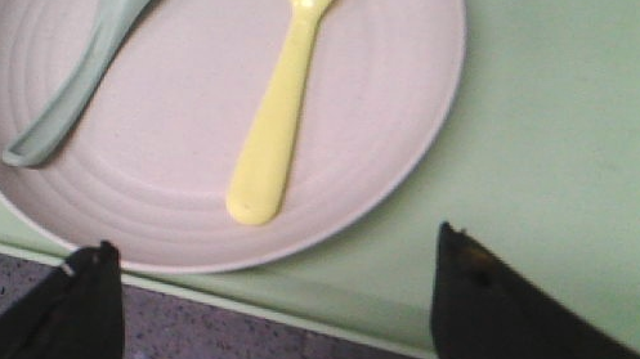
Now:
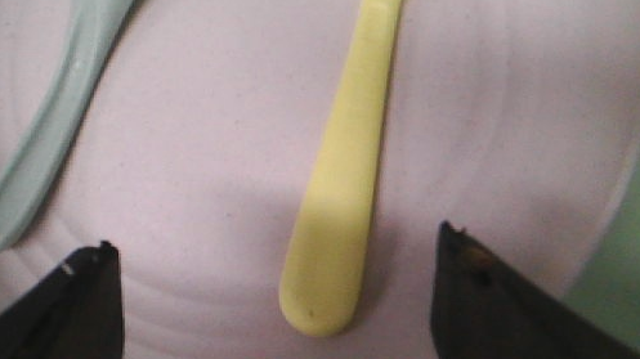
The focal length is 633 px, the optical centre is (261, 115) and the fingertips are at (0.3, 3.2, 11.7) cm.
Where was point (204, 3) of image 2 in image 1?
[186, 20]
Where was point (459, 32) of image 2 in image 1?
[354, 43]
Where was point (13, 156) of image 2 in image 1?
[43, 109]
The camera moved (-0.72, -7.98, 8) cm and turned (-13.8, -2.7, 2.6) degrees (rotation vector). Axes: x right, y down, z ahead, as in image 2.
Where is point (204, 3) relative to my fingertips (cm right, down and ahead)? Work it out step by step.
Same point in image 1: (186, 20)
Lens distortion: small
With the camera's turn undone = (186, 20) rotated by (13.8, 2.7, -2.6) degrees = (204, -141)
Parallax in y = -141 - 3 = -144 px
Pixels from centre = -141 - 115 = -256 px
Depth = (focal length × move down - pixels from centre × move ahead) / parallax = (633 × (-7.98) - (-256) × 8) / (-144) = (-5051.34 - (-2048)) / (-144) = -3003.34 / (-144) = 20.9 cm
Right of the camera = (x - centre x) × depth / focal length = (204 - 261) × 20.9 / 633 = -1.9 cm
Down from the camera = (y - centre y) × depth / focal length = (3 - 115) × 20.9 / 633 = -3.7 cm
Offset = (right, down, depth) - fingertips = (-1.9, -3.7, 20.9) - (0.3, 3.2, 11.7) = (-2.2, -6.9, 9.2) cm
If I closed now, would that point be between the fingertips? no
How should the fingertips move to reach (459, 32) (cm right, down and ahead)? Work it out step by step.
Same point in image 1: (354, 43)
Lens distortion: small
With the camera's turn undone = (354, 43) rotated by (13.8, 2.7, -2.6) degrees = (384, -126)
Parallax in y = -126 - 32 = -158 px
Pixels from centre = -126 - 115 = -241 px
Depth = (focal length × move down - pixels from centre × move ahead) / parallax = (633 × (-7.98) - (-241) × 8) / (-158) = (-5051.34 - (-1928)) / (-158) = -3123.34 / (-158) = 19.8 cm
Right of the camera = (x - centre x) × depth / focal length = (459 - 261) × 19.8 / 633 = 6.2 cm
Down from the camera = (y - centre y) × depth / focal length = (32 - 115) × 19.8 / 633 = -2.6 cm
Offset = (right, down, depth) - fingertips = (6.2, -2.6, 19.8) - (0.3, 3.2, 11.7) = (5.9, -5.8, 8.1) cm
If I closed now, would that point be between the fingertips? no
